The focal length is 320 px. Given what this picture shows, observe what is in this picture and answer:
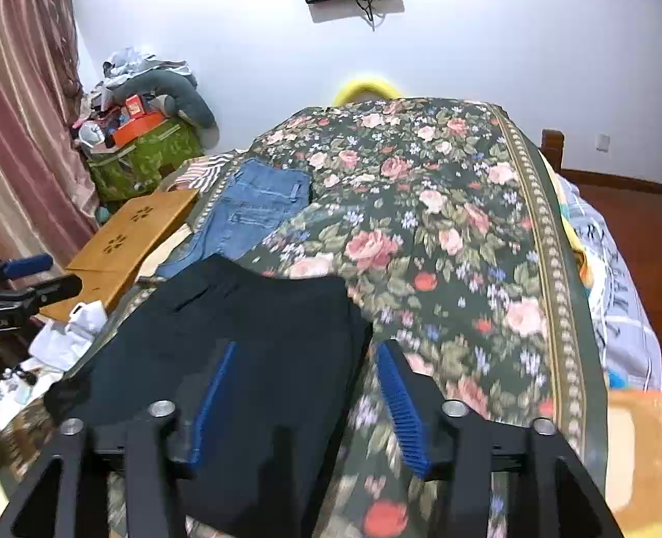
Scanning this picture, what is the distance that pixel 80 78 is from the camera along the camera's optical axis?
128.2cm

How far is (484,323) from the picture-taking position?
0.327 metres

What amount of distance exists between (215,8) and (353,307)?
5.408 ft

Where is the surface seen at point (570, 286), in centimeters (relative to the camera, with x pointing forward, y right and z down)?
(31.6, 30.1, 2.1)

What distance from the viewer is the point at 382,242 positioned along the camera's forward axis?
1.247 ft

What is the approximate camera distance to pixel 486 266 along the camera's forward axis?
37.1cm

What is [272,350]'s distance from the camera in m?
0.244

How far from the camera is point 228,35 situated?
1205 mm

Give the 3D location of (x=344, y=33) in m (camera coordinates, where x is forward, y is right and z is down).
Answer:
(1.134, 0.082, -1.044)

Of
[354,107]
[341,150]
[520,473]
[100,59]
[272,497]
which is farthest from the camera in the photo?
[100,59]

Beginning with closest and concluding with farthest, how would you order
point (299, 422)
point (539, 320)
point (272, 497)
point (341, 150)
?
point (272, 497) → point (299, 422) → point (539, 320) → point (341, 150)

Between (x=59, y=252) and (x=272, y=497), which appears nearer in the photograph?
(x=272, y=497)

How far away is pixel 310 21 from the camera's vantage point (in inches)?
43.93

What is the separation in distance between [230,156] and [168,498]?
44.05 inches

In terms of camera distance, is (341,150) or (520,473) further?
(341,150)

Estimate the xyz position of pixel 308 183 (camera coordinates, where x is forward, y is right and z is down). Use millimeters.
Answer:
(637, -46, -176)

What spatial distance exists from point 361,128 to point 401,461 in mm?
696

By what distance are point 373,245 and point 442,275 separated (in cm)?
9.3

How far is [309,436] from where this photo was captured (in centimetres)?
18.4

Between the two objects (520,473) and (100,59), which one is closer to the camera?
(520,473)

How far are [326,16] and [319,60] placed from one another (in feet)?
0.744

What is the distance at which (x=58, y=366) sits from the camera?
1.747 feet

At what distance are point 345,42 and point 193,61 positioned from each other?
0.816 meters
